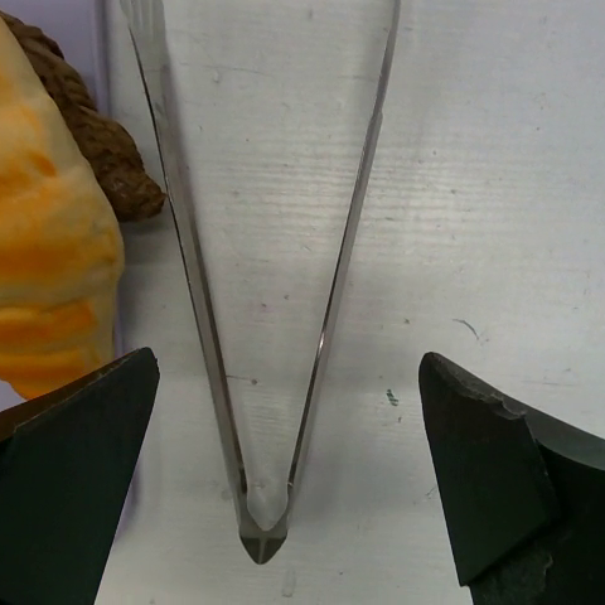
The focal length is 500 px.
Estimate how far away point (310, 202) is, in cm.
21.2
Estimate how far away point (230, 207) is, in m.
0.214
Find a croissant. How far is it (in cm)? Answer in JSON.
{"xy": [13, 248], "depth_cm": 13.4}
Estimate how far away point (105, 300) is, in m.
0.169
